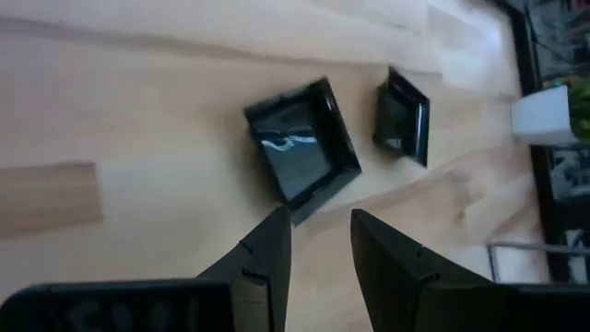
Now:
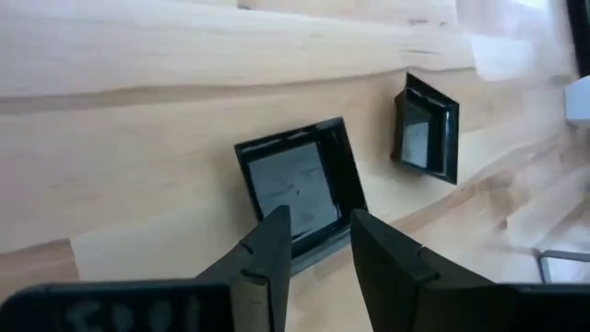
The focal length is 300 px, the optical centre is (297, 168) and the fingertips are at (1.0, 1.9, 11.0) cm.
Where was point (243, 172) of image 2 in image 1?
[251, 126]
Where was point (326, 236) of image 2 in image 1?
[318, 189]
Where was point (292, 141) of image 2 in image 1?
[290, 100]
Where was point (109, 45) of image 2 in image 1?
out of view
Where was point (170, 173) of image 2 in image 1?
[184, 119]
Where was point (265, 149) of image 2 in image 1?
[269, 109]
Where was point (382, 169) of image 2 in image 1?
[365, 148]
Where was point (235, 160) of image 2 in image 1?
[242, 117]
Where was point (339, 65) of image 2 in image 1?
[333, 50]
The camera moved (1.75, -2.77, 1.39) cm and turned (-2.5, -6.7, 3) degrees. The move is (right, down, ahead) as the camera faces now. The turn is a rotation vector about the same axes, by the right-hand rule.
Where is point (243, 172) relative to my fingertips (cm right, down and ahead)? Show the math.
Match in image 1: (251, 126)
Lens distortion: small
Without the rotation = (251, 126) rotated by (2.5, 6.7, -3) degrees = (284, 115)
Disparity in y = 115 - 172 = -57 px
Pixels from centre = 115 - 168 = -53 px
Depth = (focal length · move down - pixels from centre · move ahead) / disparity = (300 · (-2.77) - (-53) · 1.39) / (-57) = (-831 - (-73.67)) / (-57) = -757.33 / (-57) = 13.3 cm
Right of the camera = (x - centre x) · depth / focal length = (243 - 297) · 13.3 / 300 = -2.4 cm
Down from the camera = (y - centre y) · depth / focal length = (172 - 168) · 13.3 / 300 = 0.2 cm
Offset = (right, down, depth) - fingertips = (-2.4, 0.2, 13.3) - (1.0, 1.9, 11.0) = (-3.4, -1.7, 2.3) cm
Between the fingers? no
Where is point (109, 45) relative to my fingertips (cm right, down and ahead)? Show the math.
Match in image 1: out of view, so can't triangulate
Depth by eye ≈ 11.7 cm
Right of the camera ≈ -7.5 cm
Down from the camera ≈ -4.9 cm
Offset = (right, down, depth) - fingertips = (-7.5, -4.9, 11.7) - (1.0, 1.9, 11.0) = (-8.5, -6.8, 0.7) cm
Between the fingers? no
